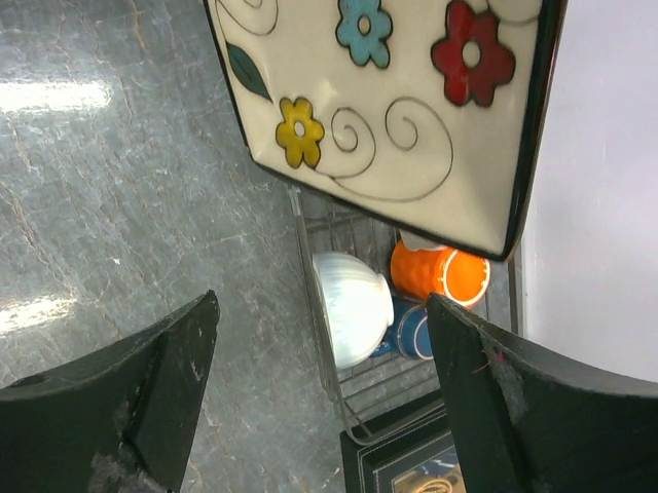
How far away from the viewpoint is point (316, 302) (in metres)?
0.382

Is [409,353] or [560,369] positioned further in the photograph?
[409,353]

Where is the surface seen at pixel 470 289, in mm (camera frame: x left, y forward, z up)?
(-161, 451, -47)

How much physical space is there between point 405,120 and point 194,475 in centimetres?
43.4

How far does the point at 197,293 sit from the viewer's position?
41.5cm

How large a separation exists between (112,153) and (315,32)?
251 mm

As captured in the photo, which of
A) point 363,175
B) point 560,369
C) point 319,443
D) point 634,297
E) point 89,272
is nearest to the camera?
point 560,369

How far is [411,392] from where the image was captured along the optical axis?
0.571 metres

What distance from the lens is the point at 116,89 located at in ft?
1.183

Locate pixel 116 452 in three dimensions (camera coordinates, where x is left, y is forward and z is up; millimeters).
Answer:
(41, 77, -40)

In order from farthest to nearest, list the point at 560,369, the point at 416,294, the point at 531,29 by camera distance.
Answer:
the point at 416,294
the point at 531,29
the point at 560,369

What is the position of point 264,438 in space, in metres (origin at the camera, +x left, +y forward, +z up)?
(0.073, 0.469, -0.224)

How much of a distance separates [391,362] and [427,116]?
43.1 cm

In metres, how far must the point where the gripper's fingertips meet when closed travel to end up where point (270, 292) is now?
0.312

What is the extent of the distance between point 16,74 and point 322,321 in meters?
0.330

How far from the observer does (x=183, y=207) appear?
0.400 meters

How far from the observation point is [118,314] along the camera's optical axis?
0.382 meters

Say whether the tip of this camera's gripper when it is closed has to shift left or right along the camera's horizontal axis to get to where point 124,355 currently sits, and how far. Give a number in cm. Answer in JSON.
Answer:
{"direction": "left", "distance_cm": 4.3}

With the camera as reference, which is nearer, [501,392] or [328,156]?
[501,392]

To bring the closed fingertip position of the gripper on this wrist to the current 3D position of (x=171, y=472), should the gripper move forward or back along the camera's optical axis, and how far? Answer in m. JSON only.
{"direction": "back", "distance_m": 0.045}

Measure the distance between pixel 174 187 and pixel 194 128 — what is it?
0.202 feet

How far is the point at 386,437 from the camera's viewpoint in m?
0.499

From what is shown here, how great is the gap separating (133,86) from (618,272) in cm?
65.0

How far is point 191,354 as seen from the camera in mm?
119

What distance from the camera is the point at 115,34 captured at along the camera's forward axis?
14.00 inches

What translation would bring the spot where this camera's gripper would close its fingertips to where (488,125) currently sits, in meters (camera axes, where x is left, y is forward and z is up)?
(-0.064, 0.005, 0.068)
